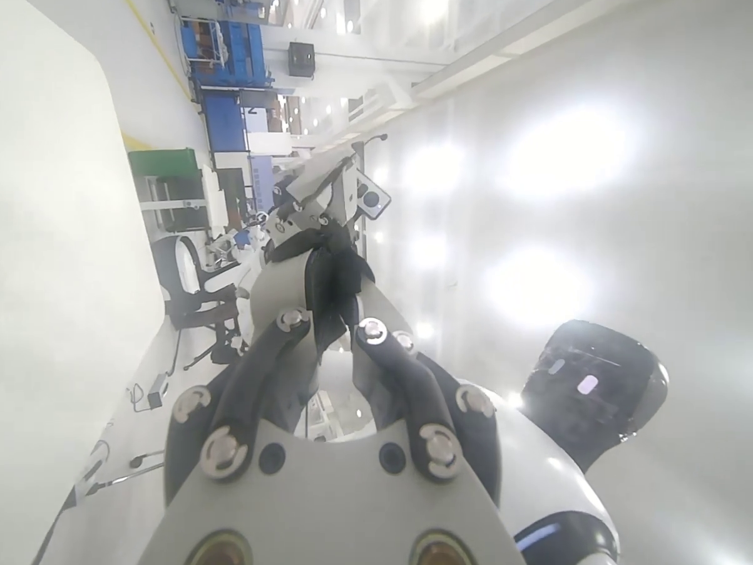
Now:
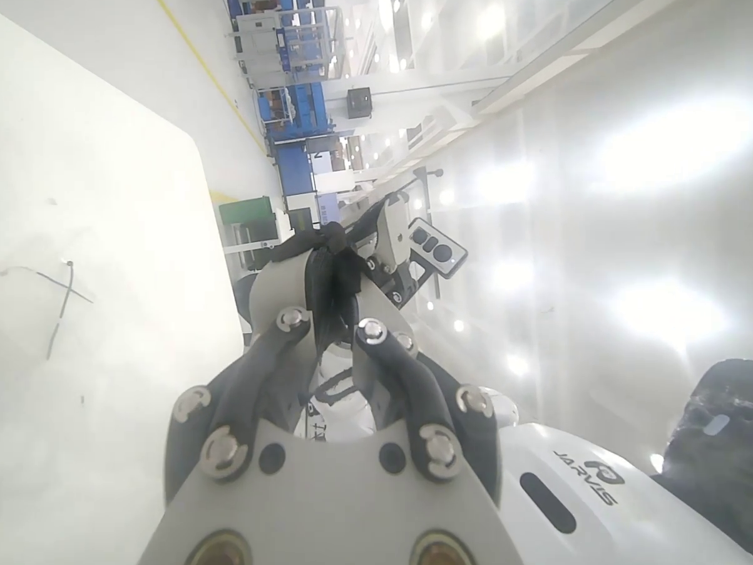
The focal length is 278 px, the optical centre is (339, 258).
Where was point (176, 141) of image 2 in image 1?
[74, 60]
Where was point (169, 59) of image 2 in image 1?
out of view
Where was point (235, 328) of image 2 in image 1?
[154, 293]
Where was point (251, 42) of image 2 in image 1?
out of view
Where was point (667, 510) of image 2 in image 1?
[521, 428]
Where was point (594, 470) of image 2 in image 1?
hidden
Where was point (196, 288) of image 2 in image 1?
[106, 246]
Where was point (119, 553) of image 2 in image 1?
[17, 535]
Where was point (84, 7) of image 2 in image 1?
out of view
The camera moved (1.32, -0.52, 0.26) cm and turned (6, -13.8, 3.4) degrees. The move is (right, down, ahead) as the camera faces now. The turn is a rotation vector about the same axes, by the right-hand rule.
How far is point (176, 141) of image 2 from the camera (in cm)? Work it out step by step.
Match in image 1: (74, 60)
Lens distortion: small
With the camera's turn undone = (74, 60) rotated by (-6, 13.8, -3.4) degrees = (182, 139)
Shift in x = 182 − 176 = 6 px, too small to triangulate
Estimated depth ≈ 60.1 cm
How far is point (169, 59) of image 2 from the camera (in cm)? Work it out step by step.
Match in image 1: out of view, so can't triangulate
Estimated depth ≈ 219.3 cm
